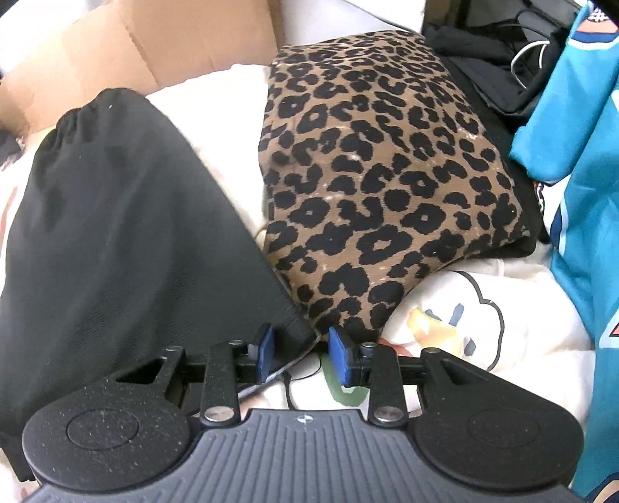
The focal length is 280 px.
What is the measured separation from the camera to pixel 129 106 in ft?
1.11

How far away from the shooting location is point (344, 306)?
191 millimetres

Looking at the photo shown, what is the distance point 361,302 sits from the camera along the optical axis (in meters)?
0.19

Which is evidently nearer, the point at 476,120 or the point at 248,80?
the point at 476,120

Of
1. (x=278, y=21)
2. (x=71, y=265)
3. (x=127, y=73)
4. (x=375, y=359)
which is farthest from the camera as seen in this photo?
(x=127, y=73)

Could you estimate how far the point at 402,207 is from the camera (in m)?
0.19

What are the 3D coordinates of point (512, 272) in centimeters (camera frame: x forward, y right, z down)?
(19.2, 17.5, 0.9)

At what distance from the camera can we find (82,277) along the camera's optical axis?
0.21m

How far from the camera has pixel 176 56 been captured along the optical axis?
0.35 meters

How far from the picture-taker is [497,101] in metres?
0.24

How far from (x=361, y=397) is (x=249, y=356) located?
0.11 meters

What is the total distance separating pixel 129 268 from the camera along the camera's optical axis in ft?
0.70

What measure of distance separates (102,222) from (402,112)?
12.21 inches

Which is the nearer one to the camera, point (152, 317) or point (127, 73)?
point (152, 317)

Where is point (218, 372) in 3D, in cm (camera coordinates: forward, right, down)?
(7.1, -2.4, 3.1)

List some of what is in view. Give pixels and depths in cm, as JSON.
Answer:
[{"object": "leopard-print cloth", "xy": [387, 194], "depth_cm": 19.0}]

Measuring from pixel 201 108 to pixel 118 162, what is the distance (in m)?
0.14

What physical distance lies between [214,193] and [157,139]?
0.14m
